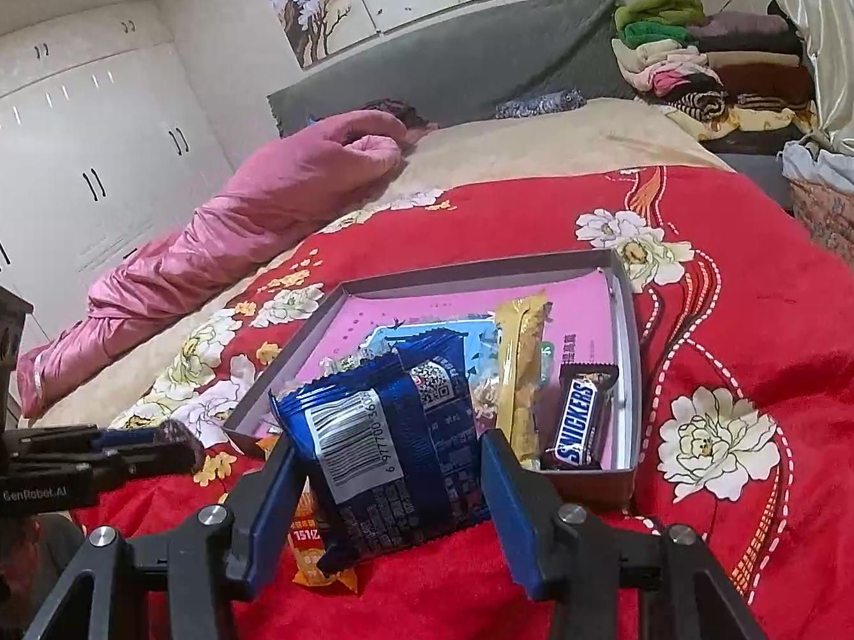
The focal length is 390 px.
What width must the gripper clear to close on the blue foil snack packet at pixel (385, 438)?
1: 4.9 cm 2: 2.8 cm
1
Work out how far the blue foil snack packet at pixel (385, 438) is from the pink duvet at pixel (304, 179).
1: 126.4 cm 2: 187.9 cm 3: 279.4 cm 4: 85.0 cm
4
Which one's further back, the pink duvet at pixel (304, 179) or the blue foil snack packet at pixel (385, 438)?
1: the blue foil snack packet 2: the pink duvet
2
